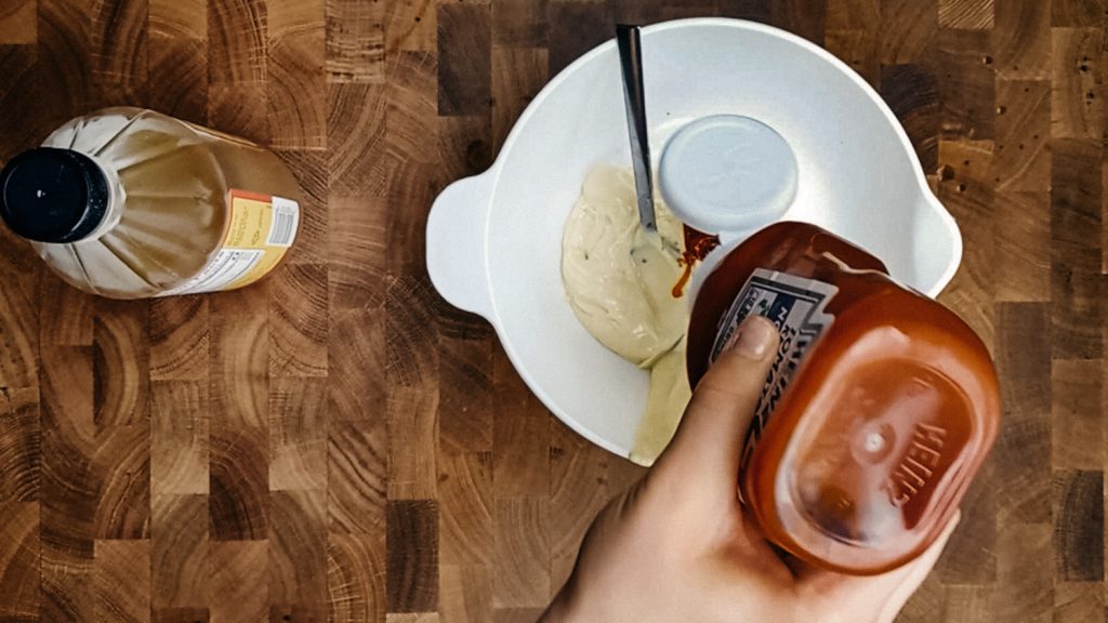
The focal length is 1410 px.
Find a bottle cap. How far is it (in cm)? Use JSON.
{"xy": [727, 174], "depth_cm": 74.0}
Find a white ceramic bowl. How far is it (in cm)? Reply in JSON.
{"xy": [591, 130], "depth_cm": 75.6}
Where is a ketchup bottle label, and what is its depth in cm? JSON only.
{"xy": [789, 321], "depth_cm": 53.8}
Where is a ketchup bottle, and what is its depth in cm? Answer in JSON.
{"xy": [849, 399], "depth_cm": 50.8}
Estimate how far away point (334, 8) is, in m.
0.747
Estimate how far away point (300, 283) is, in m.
0.750
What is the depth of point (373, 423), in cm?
75.4
